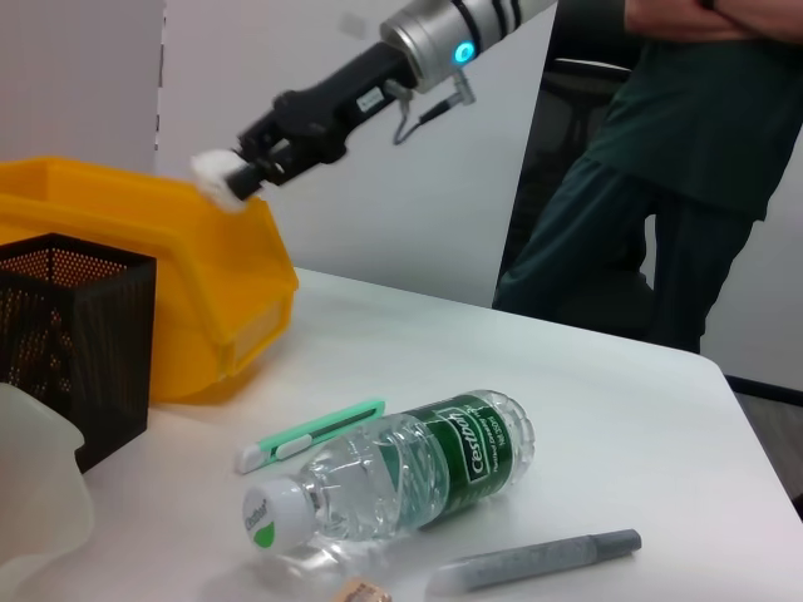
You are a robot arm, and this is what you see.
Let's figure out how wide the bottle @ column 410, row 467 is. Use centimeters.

5.7

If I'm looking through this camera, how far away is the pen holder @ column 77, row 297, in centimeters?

37.3

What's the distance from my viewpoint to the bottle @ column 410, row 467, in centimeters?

38.1

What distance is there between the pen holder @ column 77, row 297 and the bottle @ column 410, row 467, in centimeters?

18.3

